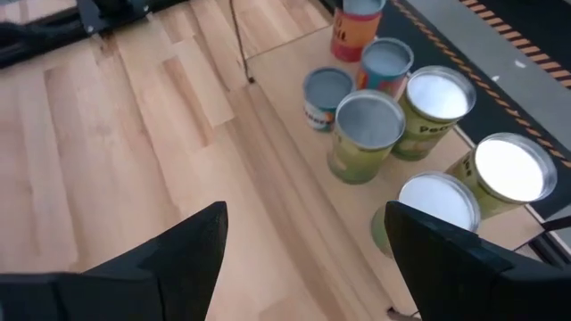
Someone says the yellow-green can located at x=506, y=169 is nearer to the camera than the orange-red can located at x=355, y=25. Are they right?
yes
Measuring the orange-red can located at x=355, y=25's sideways offset from the gripper along the camera's right-to-left axis, is it negative or positive?
negative
Counting sideways only, which of the orange-red can located at x=355, y=25 or the yellow-green can located at x=506, y=169 sits farther from the left side of the frame?
the yellow-green can
